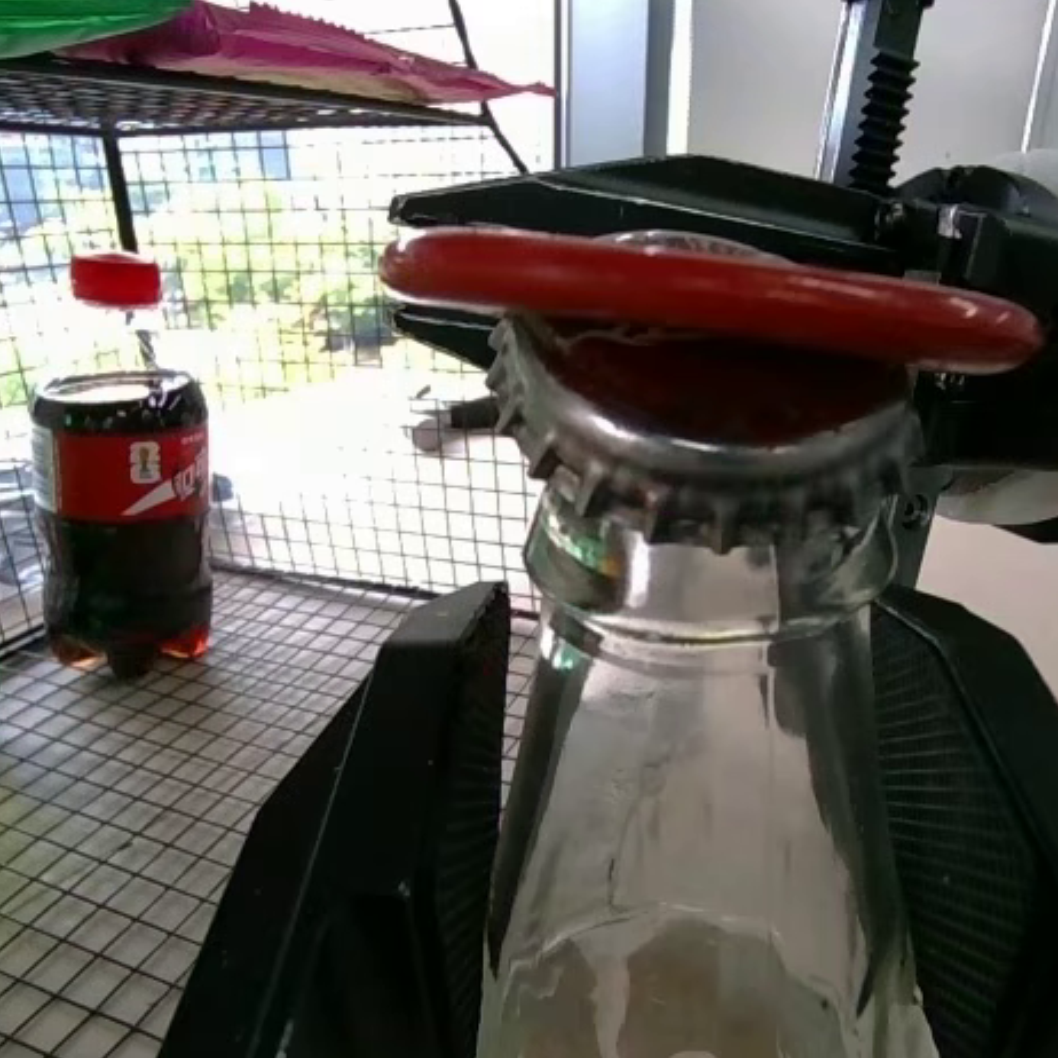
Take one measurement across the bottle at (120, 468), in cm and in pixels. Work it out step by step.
Real size: about 15.7 cm
Edge pixels: (114, 254), (126, 675)
Size in pixels = sqrt((126 - 114)^2 + (675 - 254)^2) = 421 px
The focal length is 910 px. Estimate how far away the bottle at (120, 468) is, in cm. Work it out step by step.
Distance from the camera = focal length * real size / size in pixels = 910 * 15.7 / 421 = 33.9 cm
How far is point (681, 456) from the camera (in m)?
0.067
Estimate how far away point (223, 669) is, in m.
0.359
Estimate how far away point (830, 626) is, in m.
0.080
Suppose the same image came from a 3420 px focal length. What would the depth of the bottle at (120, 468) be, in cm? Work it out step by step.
Distance from the camera = focal length * real size / size in pixels = 3420 * 15.7 / 421 = 127.5 cm
